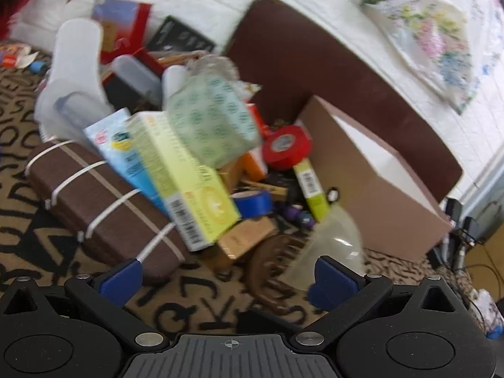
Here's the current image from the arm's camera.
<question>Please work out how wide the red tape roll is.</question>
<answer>7.0 centimeters.</answer>
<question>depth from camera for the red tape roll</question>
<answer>37.6 centimeters.</answer>
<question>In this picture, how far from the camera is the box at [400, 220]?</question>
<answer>37.0 centimeters.</answer>
